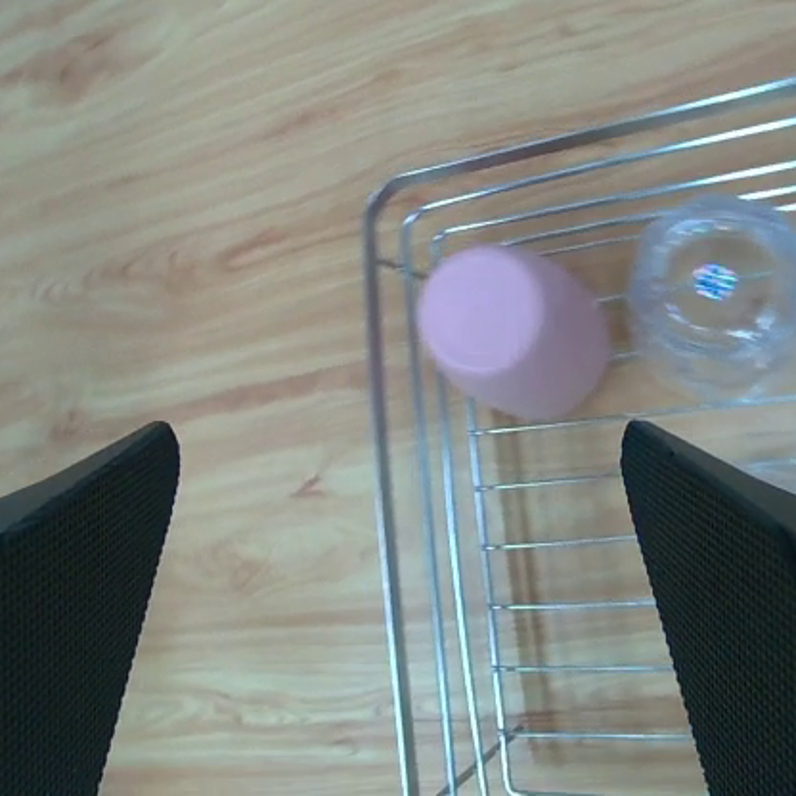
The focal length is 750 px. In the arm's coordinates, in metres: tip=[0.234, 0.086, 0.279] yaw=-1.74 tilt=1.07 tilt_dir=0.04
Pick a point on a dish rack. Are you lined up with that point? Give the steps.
Dish rack: at (534, 685)
Going straight down, the gripper lands at: (580, 452)
Gap right in the image ~ -0.028 m
Gap up in the image ~ -0.121 m
Image right, in the arm's axes = (cos(yaw), sin(yaw)) = (cos(-1.74), sin(-1.74)) = (-0.168, -0.986)
Image up, in the arm's axes = (-sin(yaw), cos(yaw)) = (0.986, -0.168)
Move = gap right * image right + gap up * image up = -0.028 * (-0.168, -0.986) + (-0.121) * (0.986, -0.168) = (-0.115, 0.048) m
Target = tip + move = (0.234, 0.086) + (-0.115, 0.048) = (0.119, 0.134) m
Length of the move = sqrt((-0.115)**2 + 0.048**2) = 0.125 m
Lined up (within 0.02 m)? 0.125 >= 0.02, so no
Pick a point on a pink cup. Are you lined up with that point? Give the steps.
Pink cup: at (513, 328)
Going straight down, the gripper lands at: (580, 452)
Gap right in the image ~ -0.006 m
Gap up in the image ~ 0.046 m
Image right, in the arm's axes = (cos(yaw), sin(yaw)) = (cos(-1.74), sin(-1.74)) = (-0.168, -0.986)
Image up, in the arm's axes = (-sin(yaw), cos(yaw)) = (0.986, -0.168)
Move = gap right * image right + gap up * image up = -0.006 * (-0.168, -0.986) + 0.046 * (0.986, -0.168) = (0.046, -0.002) m
Target = tip + move = (0.234, 0.086) + (0.046, -0.002) = (0.280, 0.084) m
Length of the move = sqrt(0.046**2 + (-0.002)**2) = 0.046 m
Lined up (within 0.02 m)? 0.046 >= 0.02, so no
